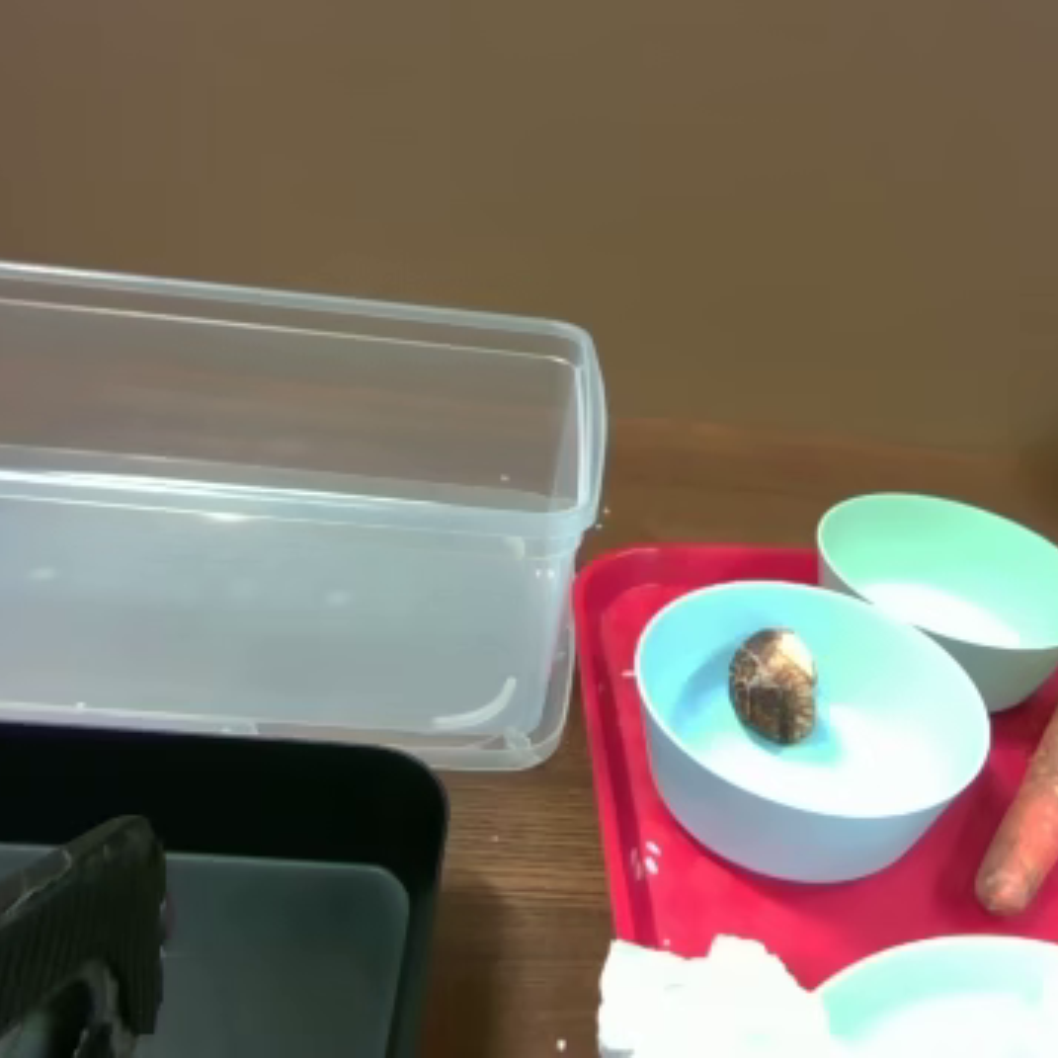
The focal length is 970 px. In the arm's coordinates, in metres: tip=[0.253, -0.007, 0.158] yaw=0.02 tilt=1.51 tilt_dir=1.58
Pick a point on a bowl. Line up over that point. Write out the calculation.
Bowl: pixel (881, 772)
Spot straight below the gripper: below the picture
Error right in the picture ≈ 0.110 m
Error up in the picture ≈ 0.190 m
Picture right, in the arm's axes = (cos(yaw), sin(yaw)) = (cos(0.02), sin(0.02)) = (1.000, 0.020)
Picture up, in the arm's axes = (-sin(yaw), cos(yaw)) = (-0.020, 1.000)
Move = error right · picture right + error up · picture up = 0.110 · (1.000, 0.020) + 0.190 · (-0.020, 1.000) = (0.106, 0.192) m
Target = tip + move = (0.253, -0.007) + (0.106, 0.192) = (0.359, 0.185) m
Distance to move = √(0.106² + 0.192²) = 0.219 m
Lined up before the move (within 0.02 m)? 0.219 ≥ 0.02, so no
